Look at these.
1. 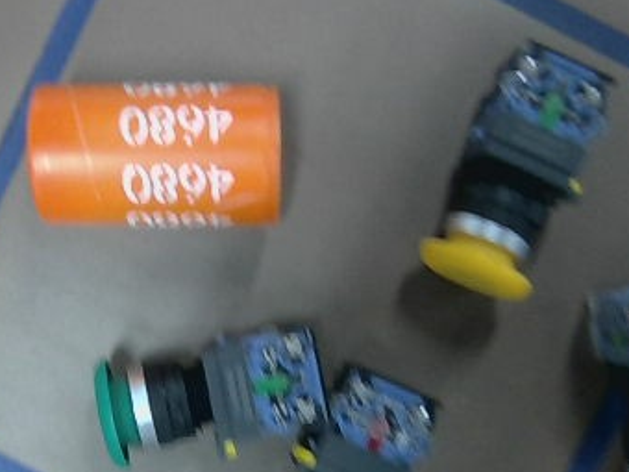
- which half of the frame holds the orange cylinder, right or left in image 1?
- left
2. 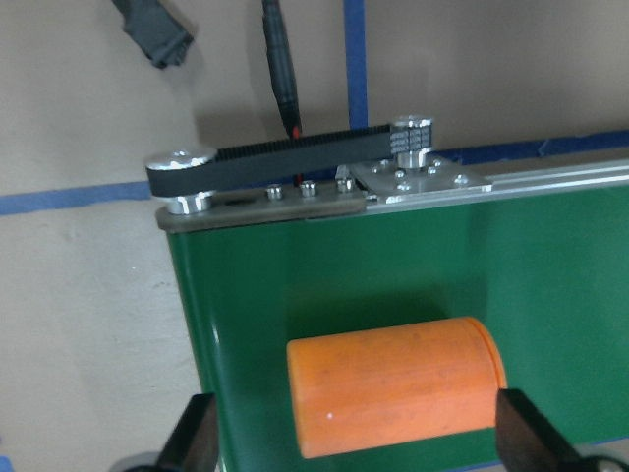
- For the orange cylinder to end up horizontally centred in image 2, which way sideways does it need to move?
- left
